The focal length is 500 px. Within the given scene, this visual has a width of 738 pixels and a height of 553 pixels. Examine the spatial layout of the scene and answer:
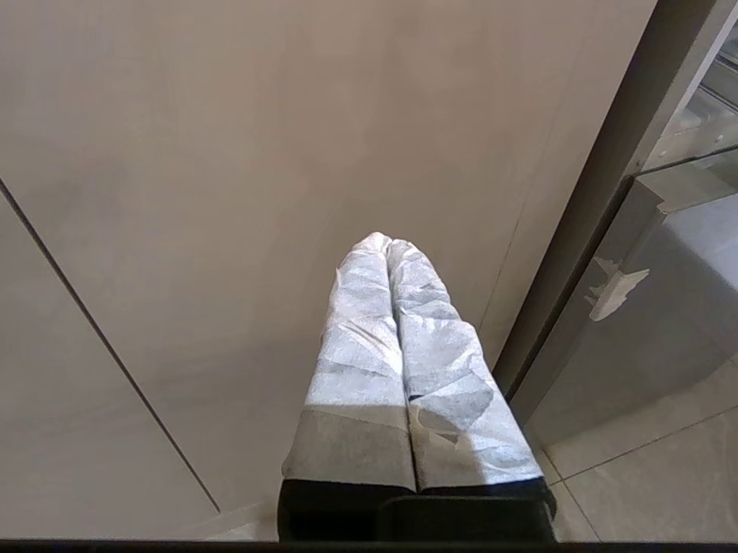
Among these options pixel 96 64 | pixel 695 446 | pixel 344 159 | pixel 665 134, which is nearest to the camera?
pixel 96 64

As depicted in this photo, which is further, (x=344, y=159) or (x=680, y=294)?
(x=680, y=294)

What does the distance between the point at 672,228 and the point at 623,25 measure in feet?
0.910

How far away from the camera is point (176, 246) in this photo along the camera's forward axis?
1.430ft

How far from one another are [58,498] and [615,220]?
2.749 ft

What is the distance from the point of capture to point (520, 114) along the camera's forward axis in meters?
0.516

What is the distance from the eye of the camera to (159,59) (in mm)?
322

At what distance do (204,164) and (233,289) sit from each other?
15.2 cm

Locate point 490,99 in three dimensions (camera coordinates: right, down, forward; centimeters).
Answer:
(11.5, -16.8, 48.1)

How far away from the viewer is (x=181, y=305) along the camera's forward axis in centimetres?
48.7

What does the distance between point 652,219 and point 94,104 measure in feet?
2.067

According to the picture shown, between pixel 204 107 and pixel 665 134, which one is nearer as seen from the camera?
pixel 204 107

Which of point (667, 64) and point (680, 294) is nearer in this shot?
point (667, 64)

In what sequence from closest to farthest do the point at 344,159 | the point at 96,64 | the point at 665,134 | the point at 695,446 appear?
the point at 96,64 → the point at 344,159 → the point at 665,134 → the point at 695,446

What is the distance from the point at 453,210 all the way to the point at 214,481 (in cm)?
59.1

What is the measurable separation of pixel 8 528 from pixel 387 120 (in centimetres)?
70.1

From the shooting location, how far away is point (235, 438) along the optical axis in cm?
73.7

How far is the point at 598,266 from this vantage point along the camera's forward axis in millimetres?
747

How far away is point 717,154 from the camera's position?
0.698m

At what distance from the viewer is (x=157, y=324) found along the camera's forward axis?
1.612 ft

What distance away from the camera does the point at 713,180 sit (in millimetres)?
664

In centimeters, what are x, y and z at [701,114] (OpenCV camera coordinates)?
(40.9, -20.0, 63.7)

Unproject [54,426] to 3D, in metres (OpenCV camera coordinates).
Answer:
(-0.347, 0.166, 0.527)
